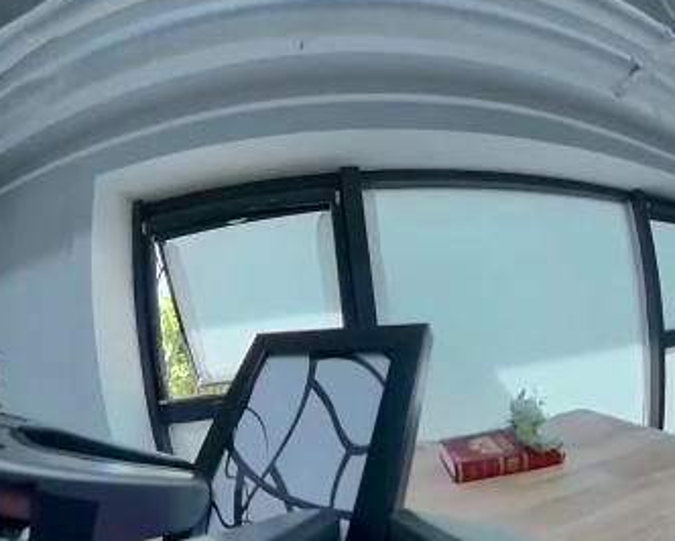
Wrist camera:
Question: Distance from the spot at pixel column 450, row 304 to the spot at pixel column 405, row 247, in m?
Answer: 0.31 meters.

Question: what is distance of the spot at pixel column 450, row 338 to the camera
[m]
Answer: 1.25 meters.

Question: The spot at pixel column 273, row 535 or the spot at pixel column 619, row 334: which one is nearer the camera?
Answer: The spot at pixel column 273, row 535.

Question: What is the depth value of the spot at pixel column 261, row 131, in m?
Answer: 1.05 meters.

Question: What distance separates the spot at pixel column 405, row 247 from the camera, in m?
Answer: 1.34 meters.

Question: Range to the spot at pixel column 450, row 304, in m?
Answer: 1.29 meters.

